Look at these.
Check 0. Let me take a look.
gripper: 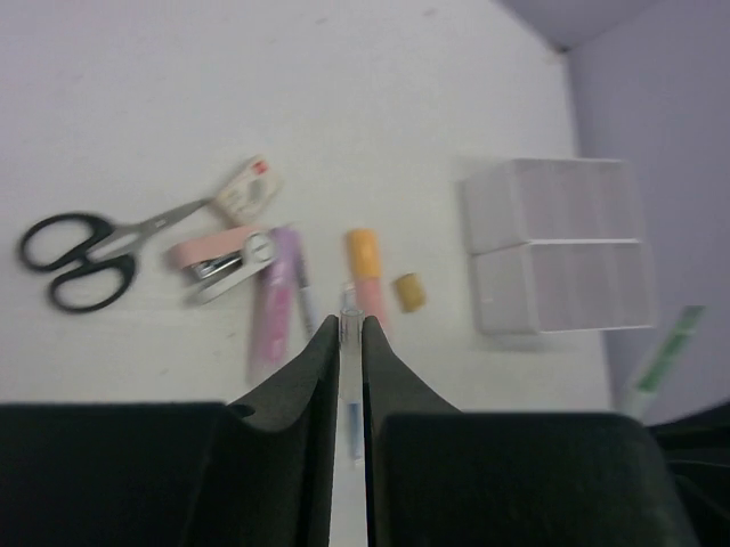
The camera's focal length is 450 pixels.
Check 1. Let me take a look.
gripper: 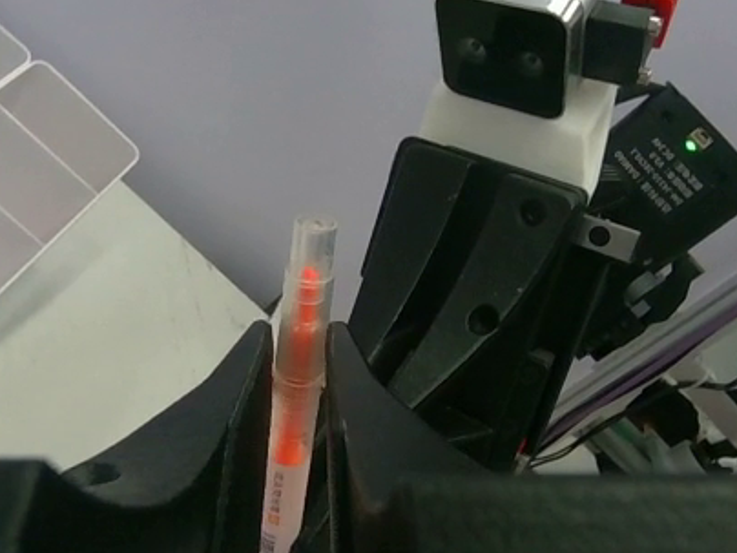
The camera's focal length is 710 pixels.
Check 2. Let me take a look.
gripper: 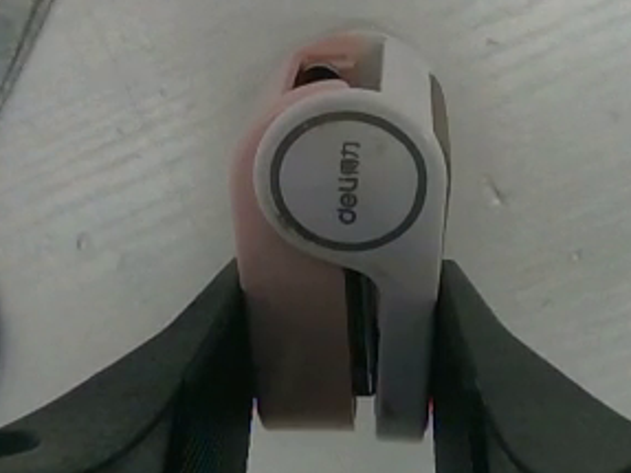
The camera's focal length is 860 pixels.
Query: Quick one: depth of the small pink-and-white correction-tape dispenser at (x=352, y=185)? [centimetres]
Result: 11.3cm.
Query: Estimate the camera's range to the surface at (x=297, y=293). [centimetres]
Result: 12.8cm.
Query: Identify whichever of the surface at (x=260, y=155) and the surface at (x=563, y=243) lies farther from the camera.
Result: The surface at (x=563, y=243).
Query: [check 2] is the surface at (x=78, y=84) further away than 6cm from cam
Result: Yes.
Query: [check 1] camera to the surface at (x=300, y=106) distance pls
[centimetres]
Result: 71.1cm.
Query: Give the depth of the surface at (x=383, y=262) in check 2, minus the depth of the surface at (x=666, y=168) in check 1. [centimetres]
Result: -14.2cm.
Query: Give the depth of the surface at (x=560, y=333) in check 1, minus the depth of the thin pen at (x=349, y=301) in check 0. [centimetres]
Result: -16.0cm.
